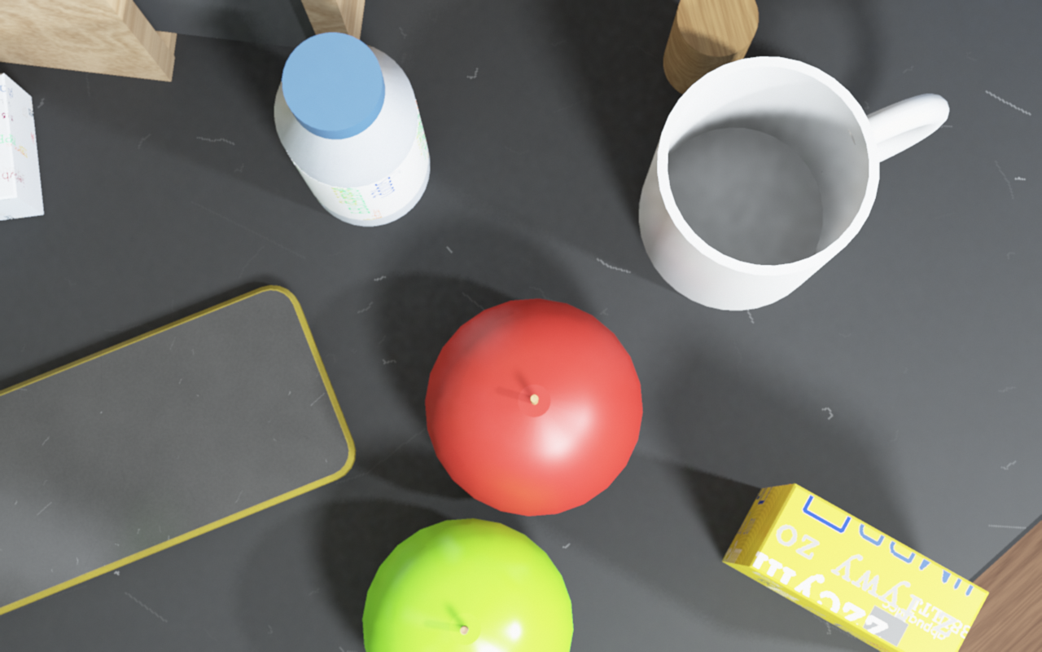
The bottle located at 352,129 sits 558 millimeters from the camera.
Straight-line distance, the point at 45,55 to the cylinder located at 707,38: 239 millimeters.
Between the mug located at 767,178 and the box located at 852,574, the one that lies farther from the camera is the mug.
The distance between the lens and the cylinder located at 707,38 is 627 millimeters.
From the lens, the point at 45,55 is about 671 millimeters away.
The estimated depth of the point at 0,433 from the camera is 668 millimeters.
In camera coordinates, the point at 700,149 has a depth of 683 millimeters.
